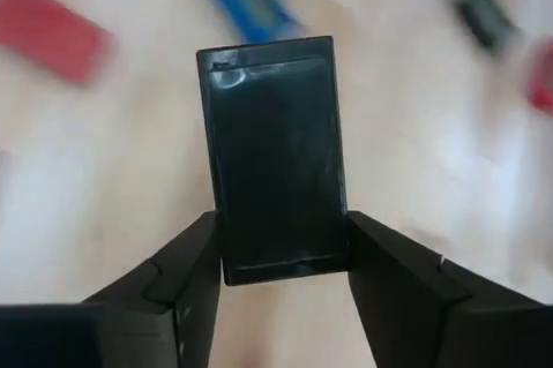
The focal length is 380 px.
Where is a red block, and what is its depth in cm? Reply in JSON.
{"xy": [23, 20], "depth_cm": 20.2}
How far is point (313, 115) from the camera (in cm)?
9.8
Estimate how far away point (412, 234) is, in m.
0.29
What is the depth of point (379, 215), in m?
0.28
